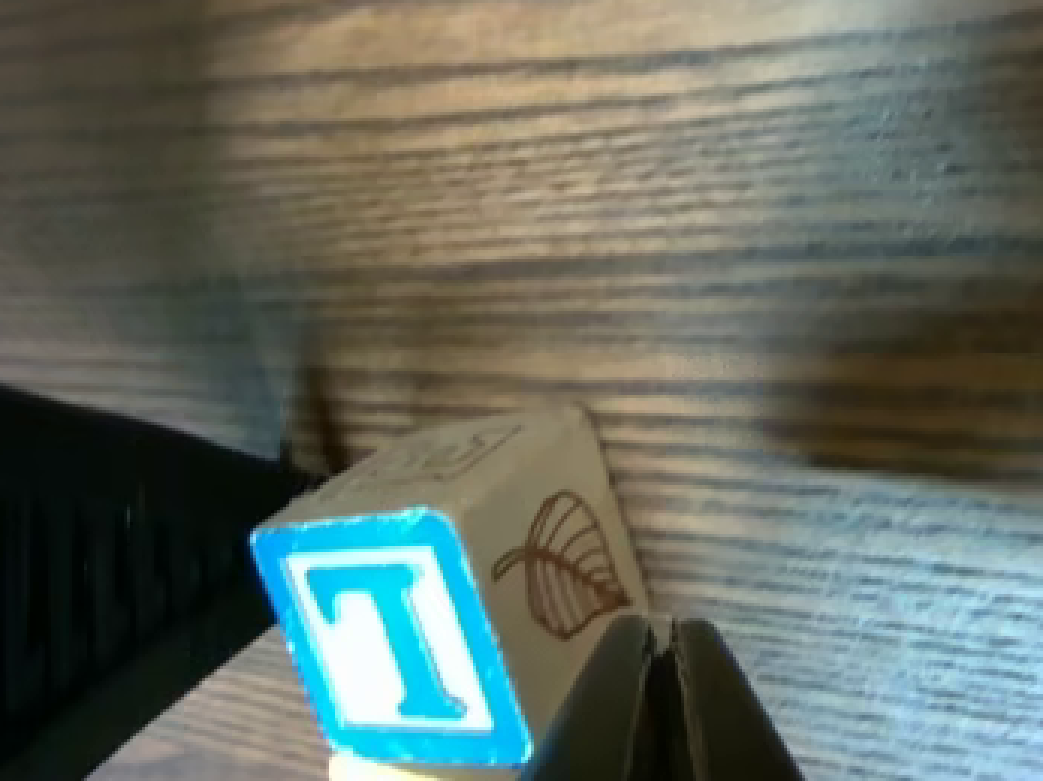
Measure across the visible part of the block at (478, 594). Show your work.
Physical size ≈ 4.1 cm
Edge pixels: (299, 665), (625, 537)
Size in the image = √((625 - 299)² + (665 - 537)²) = 350 px
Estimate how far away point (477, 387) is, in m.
0.13
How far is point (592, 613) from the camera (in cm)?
11.6
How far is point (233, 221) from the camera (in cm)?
14.1
